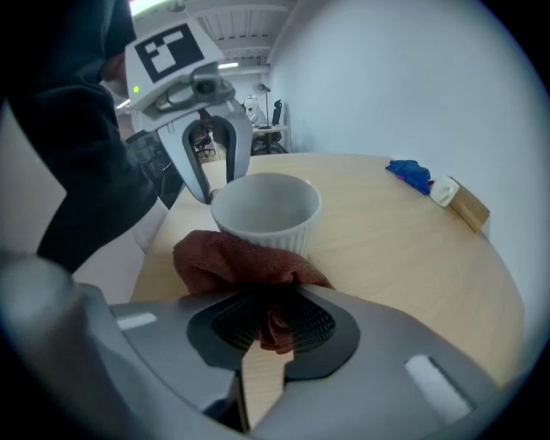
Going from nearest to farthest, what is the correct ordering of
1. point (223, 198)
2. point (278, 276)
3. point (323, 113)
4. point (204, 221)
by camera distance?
point (278, 276) < point (223, 198) < point (204, 221) < point (323, 113)

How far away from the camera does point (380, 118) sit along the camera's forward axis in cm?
56.9

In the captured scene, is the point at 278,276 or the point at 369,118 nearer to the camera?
the point at 278,276

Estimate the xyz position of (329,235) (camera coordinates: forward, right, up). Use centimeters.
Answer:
(19.3, 8.3, -2.8)

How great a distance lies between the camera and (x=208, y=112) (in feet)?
0.34

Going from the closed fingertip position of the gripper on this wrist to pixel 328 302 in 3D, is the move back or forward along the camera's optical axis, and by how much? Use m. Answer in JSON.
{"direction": "back", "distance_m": 0.041}

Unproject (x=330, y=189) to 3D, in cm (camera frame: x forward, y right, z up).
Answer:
(29.8, 13.0, 6.9)

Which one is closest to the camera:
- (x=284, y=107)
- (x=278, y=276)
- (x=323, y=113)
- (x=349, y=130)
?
(x=278, y=276)

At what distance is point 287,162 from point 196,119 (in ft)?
1.21

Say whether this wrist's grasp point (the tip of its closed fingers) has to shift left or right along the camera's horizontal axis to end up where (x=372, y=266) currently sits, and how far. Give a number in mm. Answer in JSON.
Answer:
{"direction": "right", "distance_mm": 139}

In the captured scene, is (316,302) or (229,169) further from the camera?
(229,169)

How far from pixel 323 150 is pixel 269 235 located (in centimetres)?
166.8

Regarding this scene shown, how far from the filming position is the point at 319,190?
295 mm

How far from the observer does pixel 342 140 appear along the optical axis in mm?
1037

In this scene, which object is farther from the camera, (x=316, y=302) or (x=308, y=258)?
(x=308, y=258)

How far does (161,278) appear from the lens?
0.14m

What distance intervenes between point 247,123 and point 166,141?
87 mm

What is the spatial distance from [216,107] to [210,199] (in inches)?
3.90

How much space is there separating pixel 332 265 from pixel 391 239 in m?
0.13

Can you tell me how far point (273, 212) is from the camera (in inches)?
5.52

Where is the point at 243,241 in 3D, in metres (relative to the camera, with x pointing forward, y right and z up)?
(0.096, -0.025, -0.017)

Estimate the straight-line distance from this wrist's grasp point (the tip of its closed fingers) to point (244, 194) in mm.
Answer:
85

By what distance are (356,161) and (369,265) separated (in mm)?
494

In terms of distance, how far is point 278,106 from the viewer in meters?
2.31

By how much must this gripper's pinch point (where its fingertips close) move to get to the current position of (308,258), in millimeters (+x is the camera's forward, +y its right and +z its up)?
(60, 49, 0)

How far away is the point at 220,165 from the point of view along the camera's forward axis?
453 mm

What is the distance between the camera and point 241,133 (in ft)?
0.41
